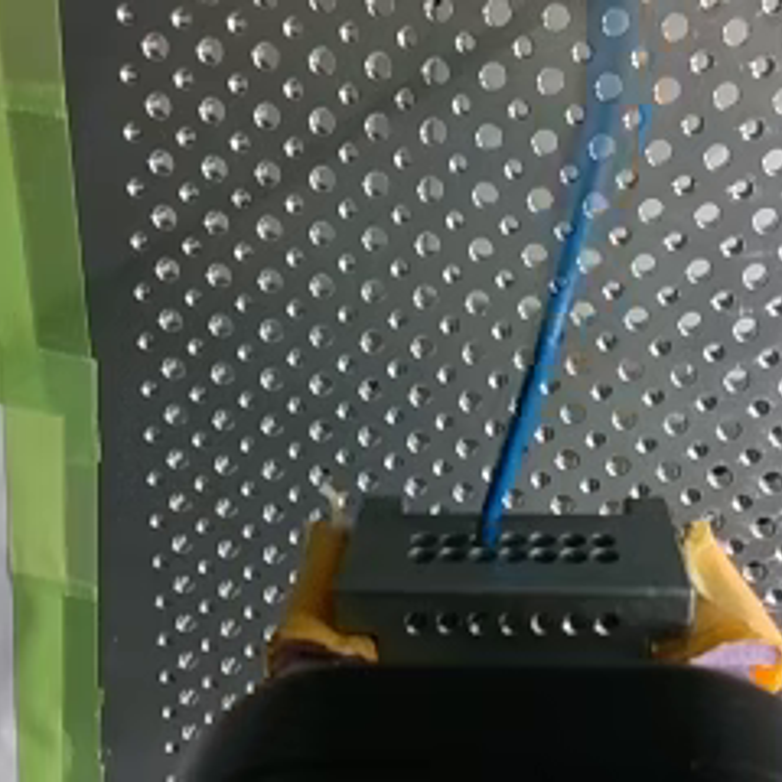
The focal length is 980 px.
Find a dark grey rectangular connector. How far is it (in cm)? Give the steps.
Position in the image: (568, 594)
Endpoints: (337, 581), (689, 581)
Size in the image = 689 - 337 = 352 px
Physical size ≈ 4.2 cm
Depth = focal length * physical size / size in the image = 980 * 4.2 / 352 = 11.7 cm
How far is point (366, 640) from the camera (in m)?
0.118
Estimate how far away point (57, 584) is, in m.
0.437
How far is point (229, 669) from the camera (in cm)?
44.7
